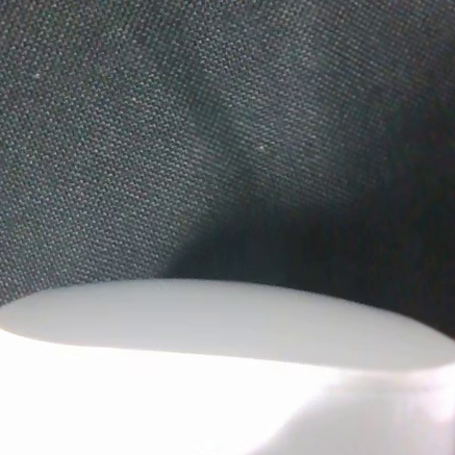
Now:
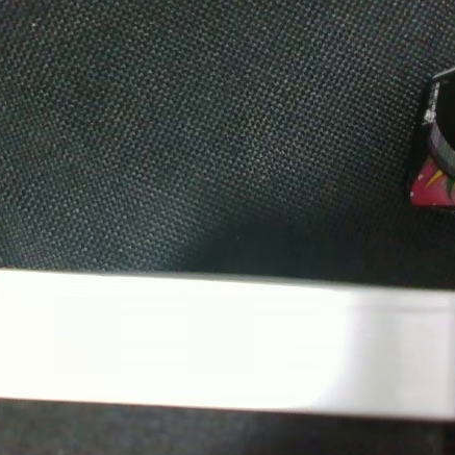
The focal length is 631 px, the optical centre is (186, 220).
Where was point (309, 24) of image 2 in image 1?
out of view
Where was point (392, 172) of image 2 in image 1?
out of view
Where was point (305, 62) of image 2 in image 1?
out of view
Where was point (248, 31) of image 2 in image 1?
out of view
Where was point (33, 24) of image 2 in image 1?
out of view
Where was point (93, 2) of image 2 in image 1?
out of view
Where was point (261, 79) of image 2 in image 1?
out of view
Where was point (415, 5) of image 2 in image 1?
out of view
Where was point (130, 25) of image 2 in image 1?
out of view
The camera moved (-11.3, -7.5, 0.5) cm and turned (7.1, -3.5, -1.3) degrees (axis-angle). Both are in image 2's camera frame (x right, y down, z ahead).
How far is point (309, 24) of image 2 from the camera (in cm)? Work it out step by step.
Same point in image 1: out of view, so can't triangulate
Estimated depth ~ 19.1 cm
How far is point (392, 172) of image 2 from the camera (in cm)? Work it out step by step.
Same point in image 1: out of view, so can't triangulate
Estimated depth ~ 19.7 cm
